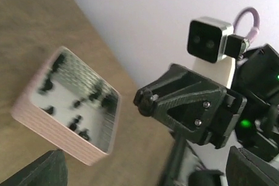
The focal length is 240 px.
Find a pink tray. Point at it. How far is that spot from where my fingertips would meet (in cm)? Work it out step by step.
Where the fingertips would meet: at (147, 162), depth: about 9.5 cm
Pink tray: at (51, 131), depth: about 38.5 cm
Forward = object depth - fingertip depth = 38.5 - 9.5 = 29.0 cm
Right of the fingertips: about -15.3 cm
Down from the fingertips: about 5.6 cm
Straight-line distance = sqrt(forward^2 + right^2 + down^2) = sqrt(29.0^2 + (-15.3)^2 + 5.6^2) = 33.3 cm
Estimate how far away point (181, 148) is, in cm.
74.7
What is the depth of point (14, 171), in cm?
32.9
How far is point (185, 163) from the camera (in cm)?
71.7
